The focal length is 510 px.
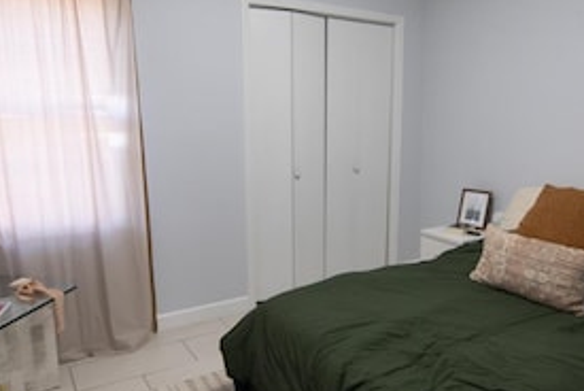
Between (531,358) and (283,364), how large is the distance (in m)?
0.88

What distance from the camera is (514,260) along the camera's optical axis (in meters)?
2.13

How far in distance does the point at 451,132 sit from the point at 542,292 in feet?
6.13

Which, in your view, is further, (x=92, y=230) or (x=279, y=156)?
(x=279, y=156)

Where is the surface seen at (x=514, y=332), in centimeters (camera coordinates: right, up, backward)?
(82, -50, -176)

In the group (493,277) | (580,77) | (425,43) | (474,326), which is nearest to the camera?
(474,326)

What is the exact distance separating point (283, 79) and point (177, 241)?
122 cm

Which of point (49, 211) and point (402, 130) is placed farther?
point (402, 130)

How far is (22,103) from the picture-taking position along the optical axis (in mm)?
2675

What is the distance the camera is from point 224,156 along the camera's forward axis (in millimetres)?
3270

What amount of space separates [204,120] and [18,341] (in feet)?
4.81

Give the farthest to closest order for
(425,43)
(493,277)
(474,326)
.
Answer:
1. (425,43)
2. (493,277)
3. (474,326)

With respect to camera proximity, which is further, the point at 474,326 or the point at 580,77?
the point at 580,77

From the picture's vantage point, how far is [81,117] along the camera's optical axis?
280 centimetres

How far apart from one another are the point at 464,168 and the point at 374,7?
1.32m

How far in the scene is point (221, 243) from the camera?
11.1ft

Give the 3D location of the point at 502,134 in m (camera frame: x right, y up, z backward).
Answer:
(1.42, 0.40, -3.22)

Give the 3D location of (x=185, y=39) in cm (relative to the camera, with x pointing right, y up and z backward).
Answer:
(-56, 89, -305)

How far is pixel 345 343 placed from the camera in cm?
175

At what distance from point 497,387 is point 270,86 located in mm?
2435

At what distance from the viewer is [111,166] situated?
2.93m

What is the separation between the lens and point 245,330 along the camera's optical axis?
7.33 ft

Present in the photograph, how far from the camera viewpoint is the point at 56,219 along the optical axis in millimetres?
2833
